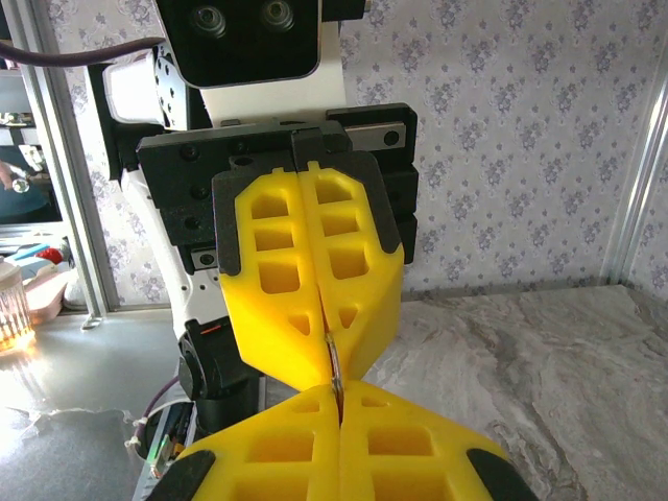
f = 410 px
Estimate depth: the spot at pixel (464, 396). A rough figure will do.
53 cm
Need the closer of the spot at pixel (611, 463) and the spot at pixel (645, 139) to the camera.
the spot at pixel (611, 463)
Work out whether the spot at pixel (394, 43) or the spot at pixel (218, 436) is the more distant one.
the spot at pixel (394, 43)
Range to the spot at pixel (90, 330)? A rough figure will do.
67 cm
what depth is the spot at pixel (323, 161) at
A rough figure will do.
13 cm
